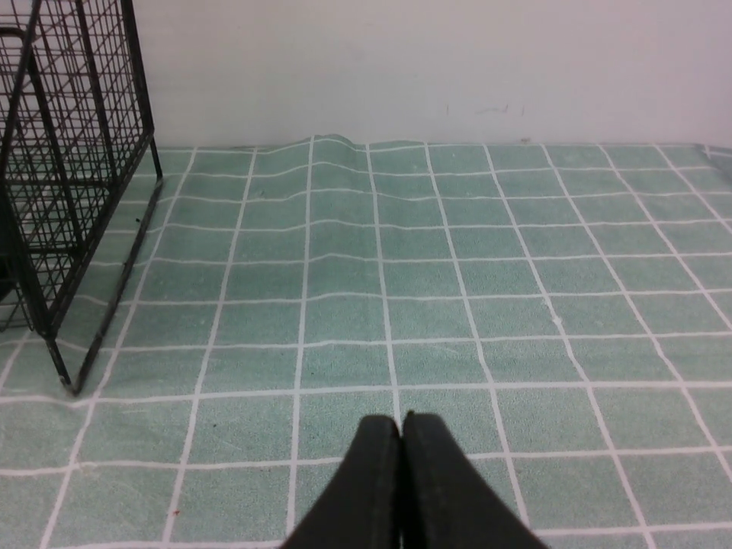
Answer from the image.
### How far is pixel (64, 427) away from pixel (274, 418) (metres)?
0.098

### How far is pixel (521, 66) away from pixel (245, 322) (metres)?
0.318

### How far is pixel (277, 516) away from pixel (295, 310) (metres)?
0.139

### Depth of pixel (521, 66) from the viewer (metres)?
0.556

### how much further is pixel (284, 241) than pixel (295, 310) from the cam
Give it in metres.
0.061

